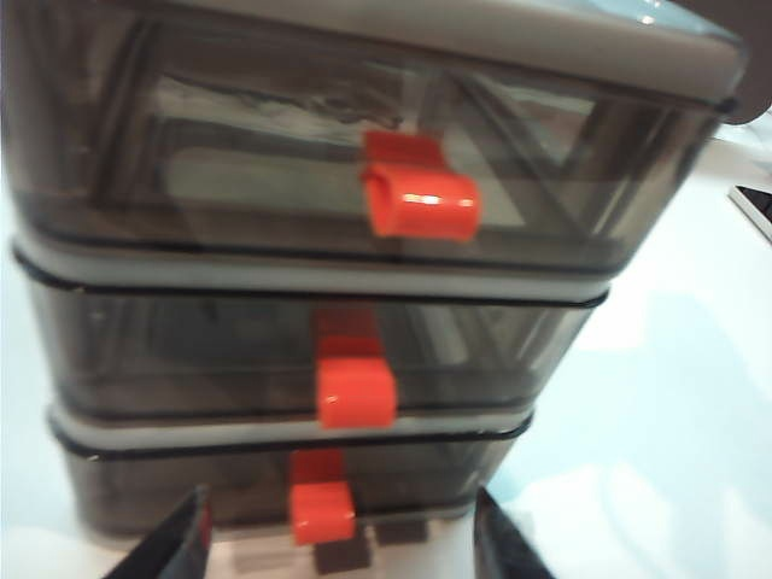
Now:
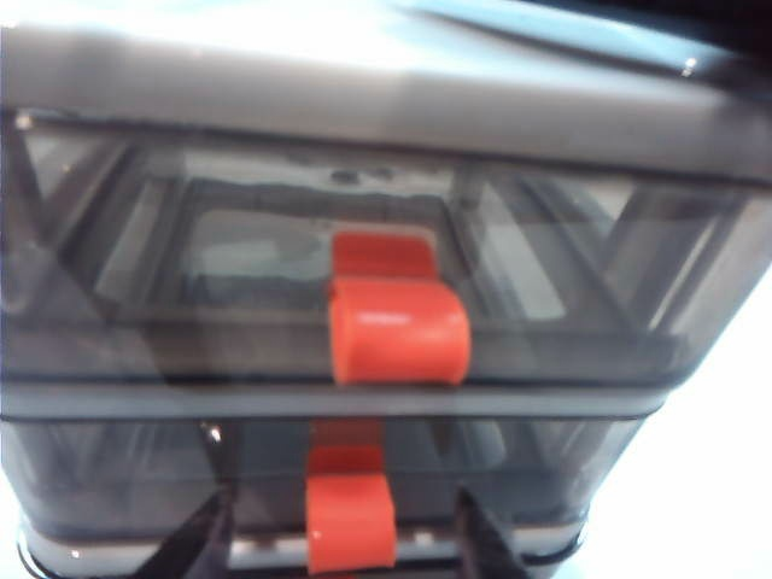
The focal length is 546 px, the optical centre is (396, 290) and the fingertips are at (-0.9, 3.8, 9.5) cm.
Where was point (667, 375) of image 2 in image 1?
[609, 267]
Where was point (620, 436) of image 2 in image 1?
[573, 325]
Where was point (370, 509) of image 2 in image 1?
[375, 378]
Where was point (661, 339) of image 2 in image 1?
[603, 241]
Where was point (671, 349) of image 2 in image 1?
[611, 247]
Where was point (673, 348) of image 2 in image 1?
[613, 247]
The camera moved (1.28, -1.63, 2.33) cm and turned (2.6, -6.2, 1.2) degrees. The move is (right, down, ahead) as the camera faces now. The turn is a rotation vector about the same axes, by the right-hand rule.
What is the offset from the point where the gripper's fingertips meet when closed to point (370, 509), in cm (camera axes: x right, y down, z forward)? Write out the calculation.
Match in image 1: (375, 378)
Lens distortion: small
Corrected for the turn = (375, 378) rotated by (-2.6, 6.2, -1.2) degrees = (436, 404)
Shift in y = 404 − 509 = -105 px
Pixels from centre = 404 − 290 = 114 px
Depth = (focal length × move down − pixels from centre × move ahead) ÷ shift = (546 × (-1.63) − 114 × 2.33) ÷ (-105) = (-889.98 − 265.62) ÷ (-105) = -1155.6 ÷ (-105) = 11.0 cm
Right of the camera = (x − centre x) × depth ÷ focal length = (370 − 396) × 11.0 ÷ 546 = -0.5 cm
Down from the camera = (y − centre y) × depth ÷ focal length = (509 − 290) × 11.0 ÷ 546 = 4.4 cm
From the fingertips = (right, down, depth) − fingertips = (-0.5, 4.4, 11.0) − (-0.9, 3.8, 9.5) = (0.4, 0.6, 1.5) cm
Is that point where the fingertips would close? maybe
